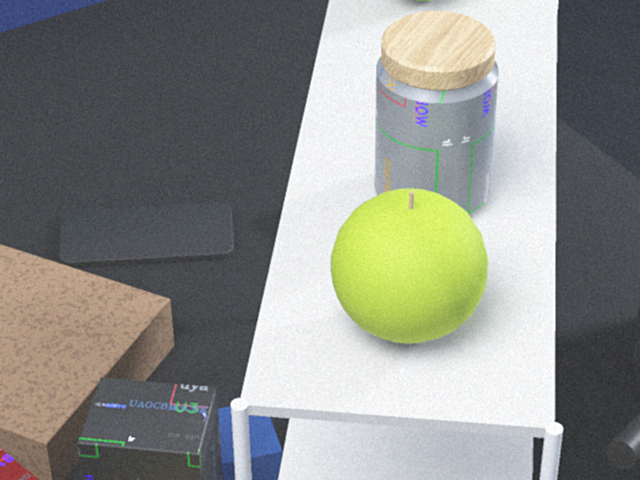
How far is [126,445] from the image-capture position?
3.410 ft

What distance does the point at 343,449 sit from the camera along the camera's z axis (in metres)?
1.03

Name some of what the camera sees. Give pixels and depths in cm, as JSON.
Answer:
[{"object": "jar", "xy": [436, 107], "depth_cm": 87.1}]

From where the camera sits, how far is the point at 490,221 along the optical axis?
3.043ft

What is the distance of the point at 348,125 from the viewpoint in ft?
3.30

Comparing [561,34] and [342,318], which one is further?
[561,34]

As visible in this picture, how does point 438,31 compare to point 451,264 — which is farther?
point 438,31

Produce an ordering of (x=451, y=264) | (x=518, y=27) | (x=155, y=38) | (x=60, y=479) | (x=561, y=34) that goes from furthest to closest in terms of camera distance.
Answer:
(x=561, y=34)
(x=155, y=38)
(x=60, y=479)
(x=518, y=27)
(x=451, y=264)

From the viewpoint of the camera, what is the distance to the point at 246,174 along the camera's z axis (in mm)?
1568

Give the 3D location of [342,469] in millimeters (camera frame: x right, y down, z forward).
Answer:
(14, 145, 1014)

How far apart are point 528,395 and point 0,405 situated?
1.828 ft

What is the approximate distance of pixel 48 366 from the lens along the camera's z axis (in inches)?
50.31

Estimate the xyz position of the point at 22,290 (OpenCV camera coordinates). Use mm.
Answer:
(-250, 42, 1351)

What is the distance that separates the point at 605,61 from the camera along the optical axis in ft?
10.04

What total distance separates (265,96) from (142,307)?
1.344 feet

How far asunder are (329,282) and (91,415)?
252 mm

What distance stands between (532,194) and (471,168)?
2.40 inches

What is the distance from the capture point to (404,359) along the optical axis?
83.7cm
